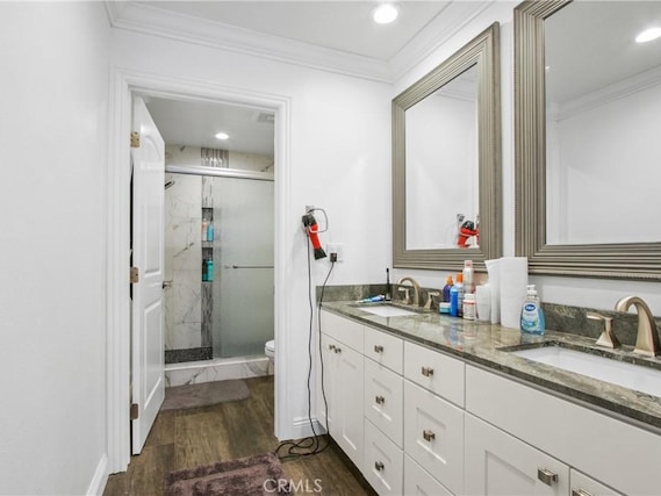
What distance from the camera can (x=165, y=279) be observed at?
361 centimetres

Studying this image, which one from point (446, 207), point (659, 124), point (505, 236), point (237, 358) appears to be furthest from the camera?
point (237, 358)

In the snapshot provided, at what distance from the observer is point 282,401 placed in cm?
215

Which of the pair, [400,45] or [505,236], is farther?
[400,45]

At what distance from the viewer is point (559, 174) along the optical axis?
142cm

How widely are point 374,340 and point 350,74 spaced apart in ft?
5.78

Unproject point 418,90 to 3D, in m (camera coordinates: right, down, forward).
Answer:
(0.55, -0.99, 2.20)

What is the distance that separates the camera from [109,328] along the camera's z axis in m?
1.78

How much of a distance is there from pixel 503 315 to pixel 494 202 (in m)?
0.54

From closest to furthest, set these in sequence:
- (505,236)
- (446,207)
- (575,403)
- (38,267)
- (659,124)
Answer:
(575,403)
(38,267)
(659,124)
(505,236)
(446,207)

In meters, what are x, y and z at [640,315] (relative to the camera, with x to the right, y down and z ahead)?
(0.94, 0.20, 1.09)

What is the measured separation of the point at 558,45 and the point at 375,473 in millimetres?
1936

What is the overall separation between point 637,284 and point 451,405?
740mm

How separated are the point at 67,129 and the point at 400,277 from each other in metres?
1.90

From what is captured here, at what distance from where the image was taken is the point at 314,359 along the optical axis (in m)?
2.22

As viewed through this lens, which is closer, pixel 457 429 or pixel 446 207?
pixel 457 429

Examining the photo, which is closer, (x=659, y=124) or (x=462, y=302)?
(x=659, y=124)

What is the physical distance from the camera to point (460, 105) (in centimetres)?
193

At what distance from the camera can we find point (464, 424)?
1078mm

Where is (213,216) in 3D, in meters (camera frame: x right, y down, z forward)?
(-1.25, -0.33, 3.69)

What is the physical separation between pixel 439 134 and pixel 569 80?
759mm

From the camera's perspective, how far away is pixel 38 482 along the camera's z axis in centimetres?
96

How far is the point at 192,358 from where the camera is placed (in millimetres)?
3686
